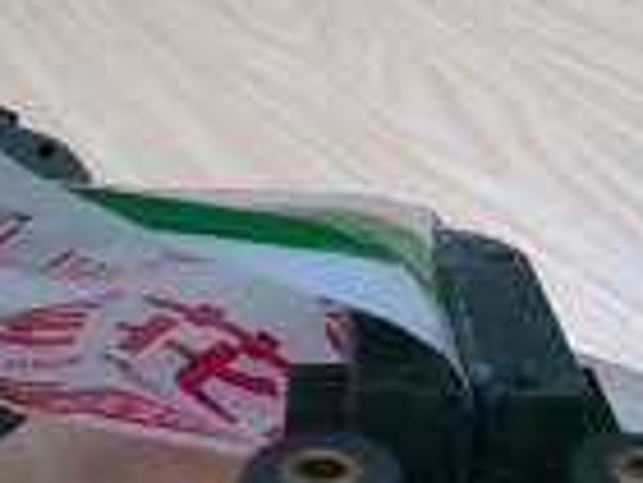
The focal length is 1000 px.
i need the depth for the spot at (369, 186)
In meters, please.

0.333 meters

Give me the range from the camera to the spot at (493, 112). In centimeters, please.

34.8 centimeters

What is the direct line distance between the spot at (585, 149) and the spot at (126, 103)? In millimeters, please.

172 millimeters

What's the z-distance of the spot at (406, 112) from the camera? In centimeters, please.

35.6 centimeters

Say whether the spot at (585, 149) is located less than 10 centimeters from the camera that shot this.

No

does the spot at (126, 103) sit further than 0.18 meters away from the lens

Yes

